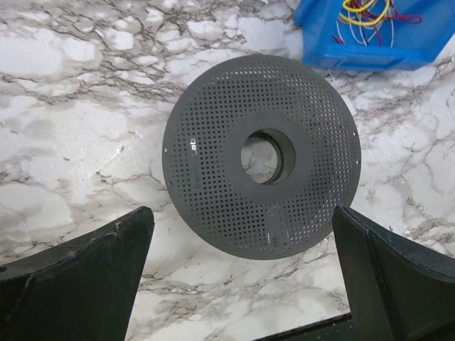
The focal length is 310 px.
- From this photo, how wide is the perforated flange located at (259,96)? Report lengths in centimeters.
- 19.6 cm.
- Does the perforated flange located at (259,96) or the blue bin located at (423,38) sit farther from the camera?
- The blue bin.
